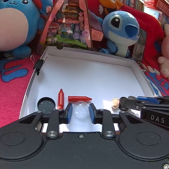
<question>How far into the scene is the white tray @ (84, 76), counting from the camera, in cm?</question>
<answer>24.3 cm</answer>
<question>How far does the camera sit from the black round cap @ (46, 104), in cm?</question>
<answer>16.3 cm</answer>
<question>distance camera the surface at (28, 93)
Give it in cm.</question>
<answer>14.4 cm</answer>
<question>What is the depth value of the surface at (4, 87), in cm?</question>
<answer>16.0 cm</answer>
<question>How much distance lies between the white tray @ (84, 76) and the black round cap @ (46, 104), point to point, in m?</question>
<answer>0.120 m</answer>
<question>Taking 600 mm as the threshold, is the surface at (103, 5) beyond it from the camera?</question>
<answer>No</answer>
